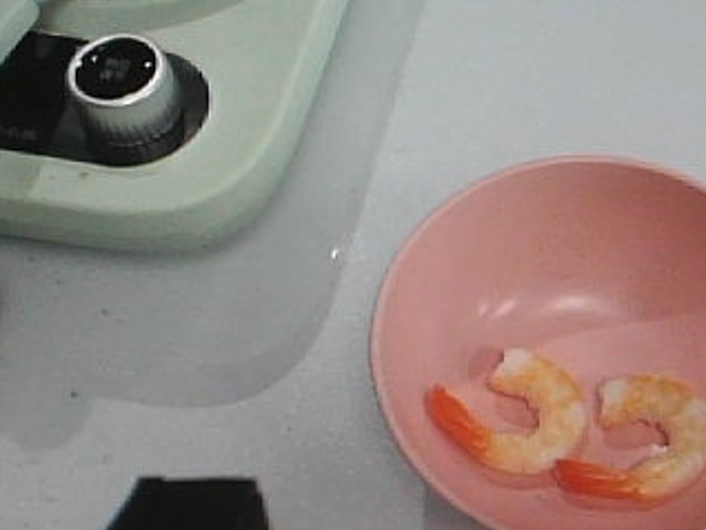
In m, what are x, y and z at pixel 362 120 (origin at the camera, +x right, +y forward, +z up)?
(0.004, 0.450, 0.059)

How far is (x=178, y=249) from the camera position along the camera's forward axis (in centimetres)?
39.1

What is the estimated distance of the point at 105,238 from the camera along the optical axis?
386 millimetres

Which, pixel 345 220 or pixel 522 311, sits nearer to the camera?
pixel 522 311

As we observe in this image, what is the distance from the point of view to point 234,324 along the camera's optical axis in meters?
0.406

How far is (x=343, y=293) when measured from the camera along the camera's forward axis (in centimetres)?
40.9

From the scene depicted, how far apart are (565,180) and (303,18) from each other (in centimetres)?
11.5

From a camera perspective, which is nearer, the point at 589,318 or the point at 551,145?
the point at 589,318

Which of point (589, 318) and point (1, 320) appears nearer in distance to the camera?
point (589, 318)

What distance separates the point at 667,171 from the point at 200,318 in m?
0.176

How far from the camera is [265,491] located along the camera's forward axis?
1.218 feet

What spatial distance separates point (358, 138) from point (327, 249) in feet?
0.176

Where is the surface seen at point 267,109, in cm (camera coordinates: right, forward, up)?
(-2.9, 37.9, 5.3)

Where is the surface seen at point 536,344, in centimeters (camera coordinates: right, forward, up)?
(6.3, 37.5, -2.8)

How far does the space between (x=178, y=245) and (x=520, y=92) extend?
0.158 meters

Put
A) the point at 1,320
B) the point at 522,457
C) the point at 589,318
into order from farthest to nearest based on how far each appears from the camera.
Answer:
the point at 1,320, the point at 589,318, the point at 522,457

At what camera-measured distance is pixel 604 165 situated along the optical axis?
1.159 ft

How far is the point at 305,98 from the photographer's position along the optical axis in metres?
0.405

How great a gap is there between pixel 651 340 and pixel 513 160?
0.101 m

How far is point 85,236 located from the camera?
386mm

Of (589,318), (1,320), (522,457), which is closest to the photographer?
(522,457)

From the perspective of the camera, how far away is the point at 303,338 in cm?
40.1

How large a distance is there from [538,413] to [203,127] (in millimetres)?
148
